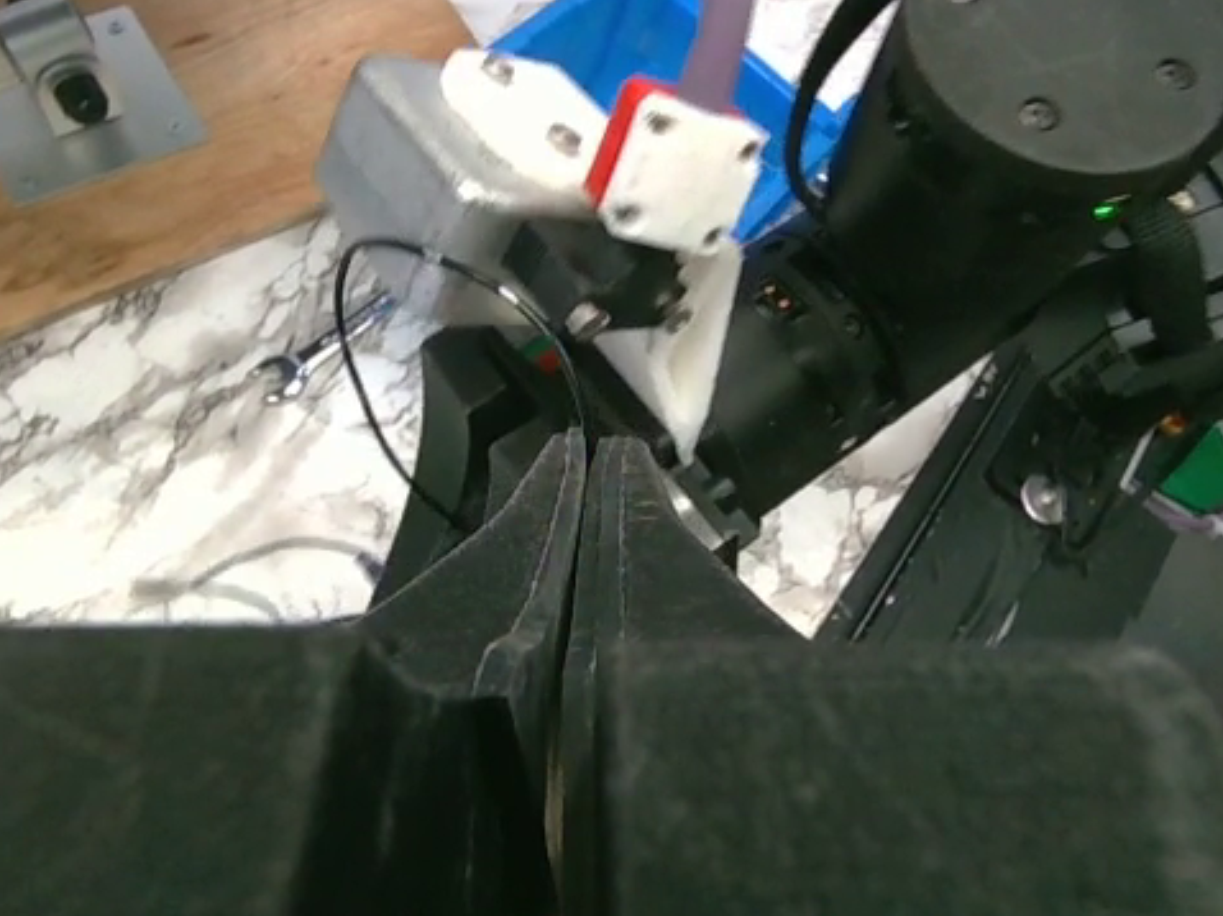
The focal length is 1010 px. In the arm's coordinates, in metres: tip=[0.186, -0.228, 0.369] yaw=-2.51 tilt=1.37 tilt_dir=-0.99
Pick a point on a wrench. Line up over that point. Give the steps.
Wrench: pixel (287, 374)
Going straight down, the gripper lands at: (442, 738)
Error right in the image ≈ -0.093 m
Error up in the image ≈ 0.168 m
Image right, in the arm's axes = (cos(yaw), sin(yaw)) = (cos(-2.51), sin(-2.51)) = (-0.807, -0.590)
Image up, in the arm's axes = (-sin(yaw), cos(yaw)) = (0.590, -0.807)
Move = error right × image right + error up × image up = -0.093 × (-0.807, -0.590) + 0.168 × (0.590, -0.807) = (0.174, -0.081) m
Goal = tip + move = (0.186, -0.228) + (0.174, -0.081) = (0.360, -0.309) m
Distance to move = √(0.174² + (-0.081)²) = 0.192 m
Lined up before moving (within 0.02 m)? 0.192 ≥ 0.02, so no
